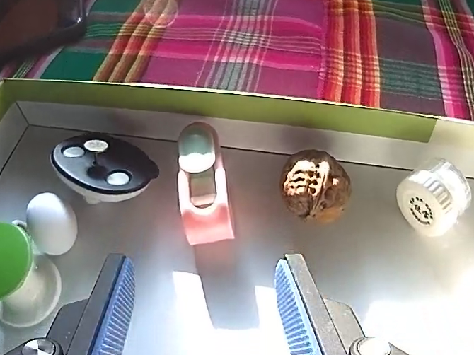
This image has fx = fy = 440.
the walnut is the destination; in depth from the camera, the plaid cloth at column 378, row 6 goes closer
The plaid cloth at column 378, row 6 is the target; the vertical direction the walnut needs to travel in the image is up.
the way the walnut has to move sideways to be horizontally centred in the shot: left.
